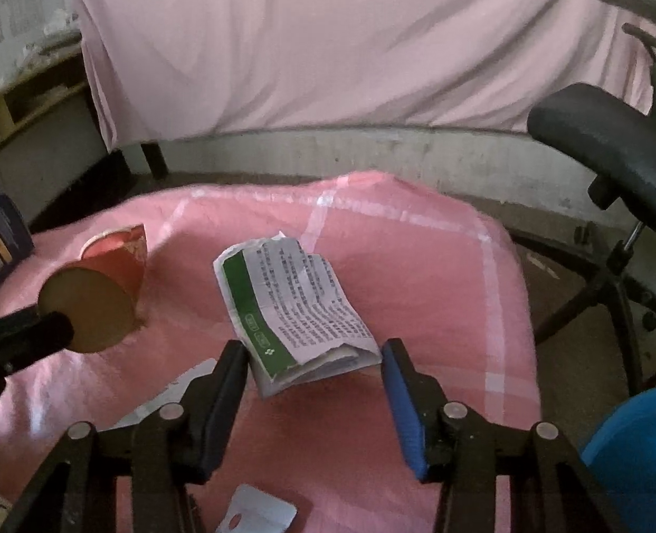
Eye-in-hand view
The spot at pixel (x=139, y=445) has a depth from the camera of 2.3 inches.
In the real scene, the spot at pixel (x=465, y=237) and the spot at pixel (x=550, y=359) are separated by 24.8 inches, point to point.
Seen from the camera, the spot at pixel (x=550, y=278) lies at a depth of 29.4 inches.
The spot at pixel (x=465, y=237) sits 7.4 inches from the camera.
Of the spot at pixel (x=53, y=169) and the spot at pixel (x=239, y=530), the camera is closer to the spot at pixel (x=239, y=530).
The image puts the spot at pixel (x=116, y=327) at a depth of 5.2 inches.
